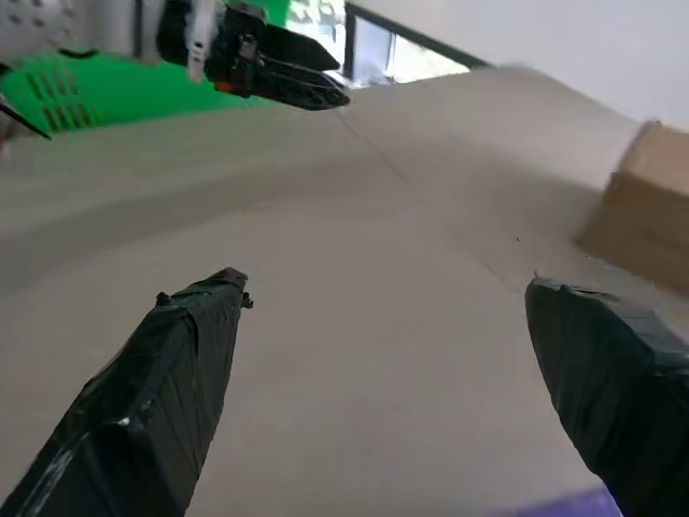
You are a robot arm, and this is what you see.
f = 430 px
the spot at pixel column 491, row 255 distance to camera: 35 cm
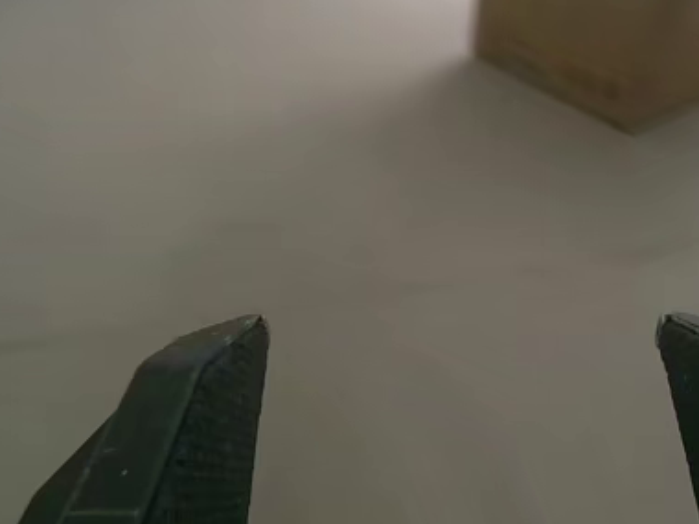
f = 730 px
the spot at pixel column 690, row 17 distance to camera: 33 cm
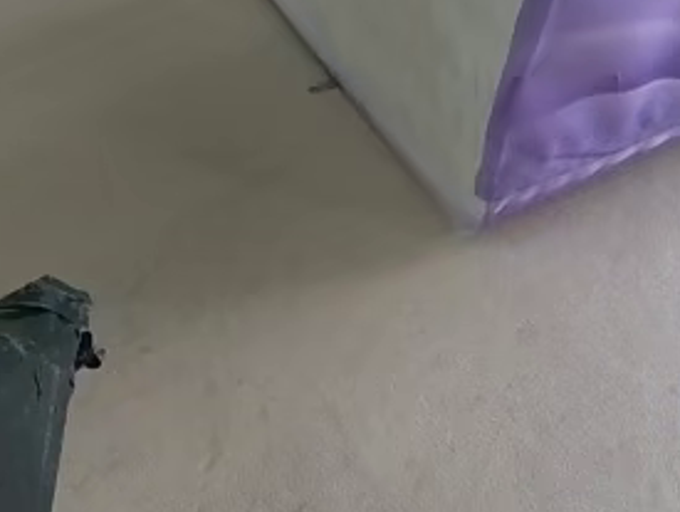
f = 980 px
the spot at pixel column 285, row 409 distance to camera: 14 cm
